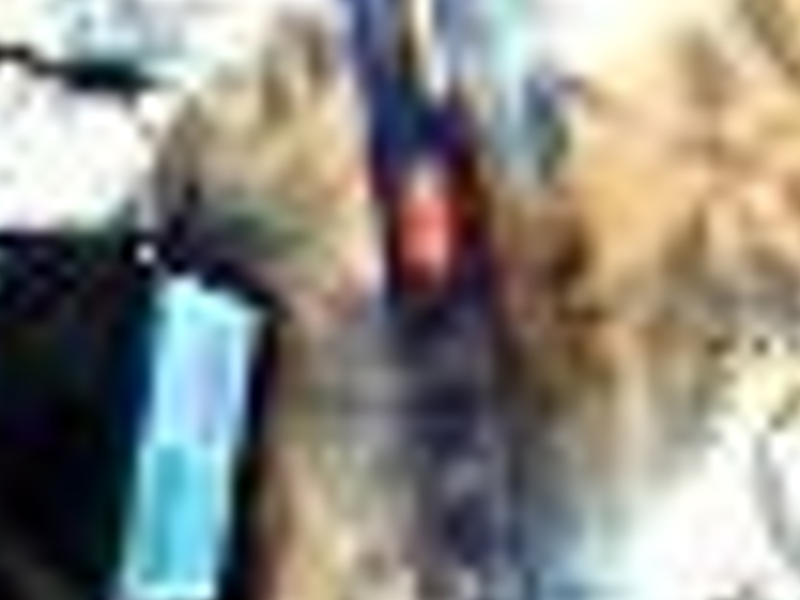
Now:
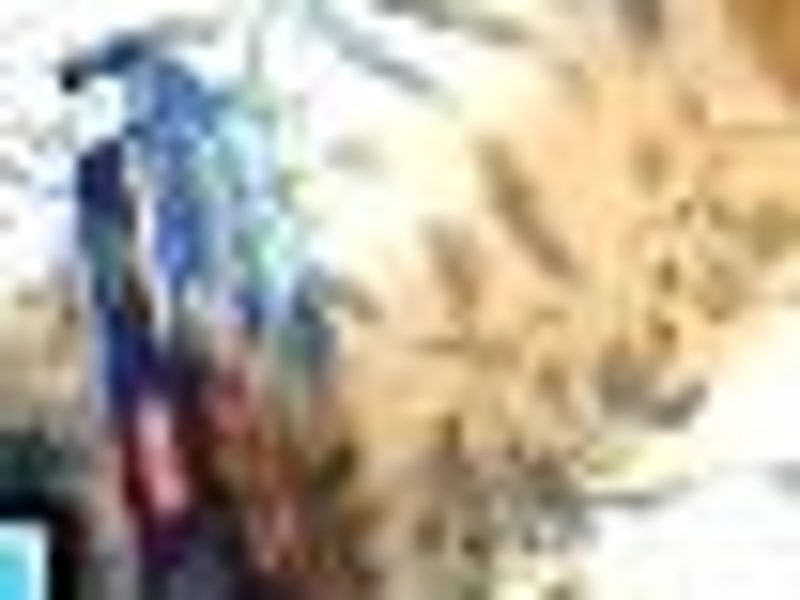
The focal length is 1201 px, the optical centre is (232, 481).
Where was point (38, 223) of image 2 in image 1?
[248, 7]
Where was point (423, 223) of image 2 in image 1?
[665, 27]
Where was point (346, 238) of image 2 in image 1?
[583, 35]
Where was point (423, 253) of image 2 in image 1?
[664, 58]
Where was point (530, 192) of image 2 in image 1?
[777, 8]
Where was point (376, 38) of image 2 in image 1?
out of view
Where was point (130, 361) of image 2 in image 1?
[399, 119]
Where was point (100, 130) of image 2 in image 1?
out of view
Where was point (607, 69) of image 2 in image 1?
out of view
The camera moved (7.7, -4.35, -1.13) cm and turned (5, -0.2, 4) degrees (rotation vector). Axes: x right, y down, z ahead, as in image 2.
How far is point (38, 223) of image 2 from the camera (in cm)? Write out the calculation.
Same point in image 1: (248, 7)
Lens distortion: too large to triangulate
Depth: about 50.9 cm
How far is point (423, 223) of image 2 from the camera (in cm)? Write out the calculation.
Same point in image 1: (665, 27)
Lens distortion: too large to triangulate
Depth: about 42.1 cm
